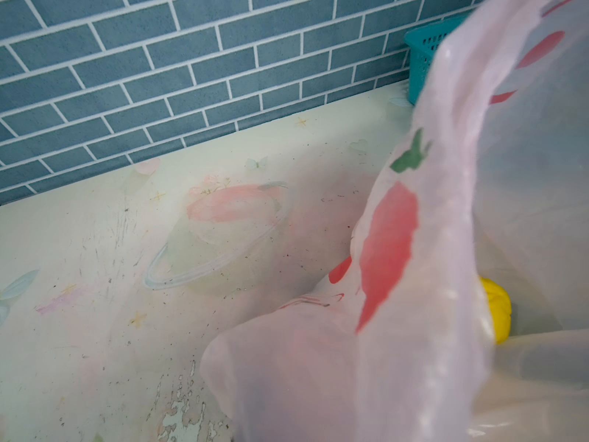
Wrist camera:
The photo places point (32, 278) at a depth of 0.341 m.
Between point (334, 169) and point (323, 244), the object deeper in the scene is point (334, 169).
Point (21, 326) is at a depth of 0.296 m.
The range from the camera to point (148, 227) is 0.396 m.
